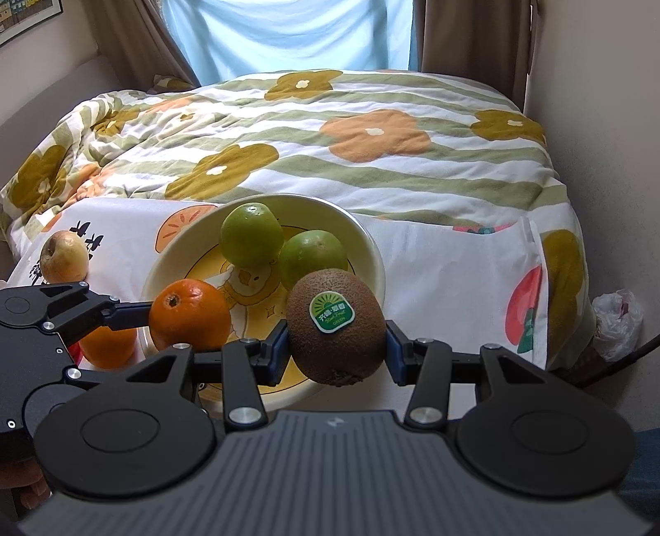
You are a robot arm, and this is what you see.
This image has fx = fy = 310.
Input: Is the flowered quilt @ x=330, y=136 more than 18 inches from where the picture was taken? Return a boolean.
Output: true
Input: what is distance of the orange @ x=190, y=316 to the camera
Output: 6.5 inches
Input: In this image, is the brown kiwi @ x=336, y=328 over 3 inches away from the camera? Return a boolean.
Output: true
